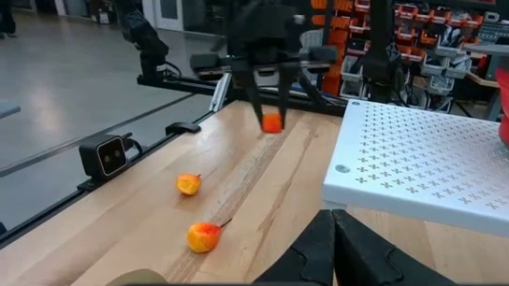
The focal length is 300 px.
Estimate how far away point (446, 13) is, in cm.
214.9
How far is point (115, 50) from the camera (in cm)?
506.2
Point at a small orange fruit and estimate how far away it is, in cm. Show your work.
Pixel: (188, 180)
Opposite edges: (177, 184), (200, 184)
Apparent span = 200 - 177 = 23 px
True span ≈ 2.8 cm
Depth = focal length · true span / apparent span = 300 · 2.8 / 23 = 36.5 cm
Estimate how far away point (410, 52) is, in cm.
232.3
